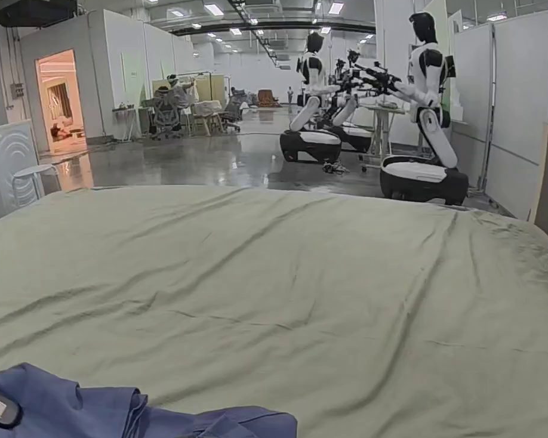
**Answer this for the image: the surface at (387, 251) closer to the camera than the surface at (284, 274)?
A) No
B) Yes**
A) No

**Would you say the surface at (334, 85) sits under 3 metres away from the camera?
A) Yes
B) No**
B) No

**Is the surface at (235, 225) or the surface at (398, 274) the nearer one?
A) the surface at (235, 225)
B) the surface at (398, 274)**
B) the surface at (398, 274)

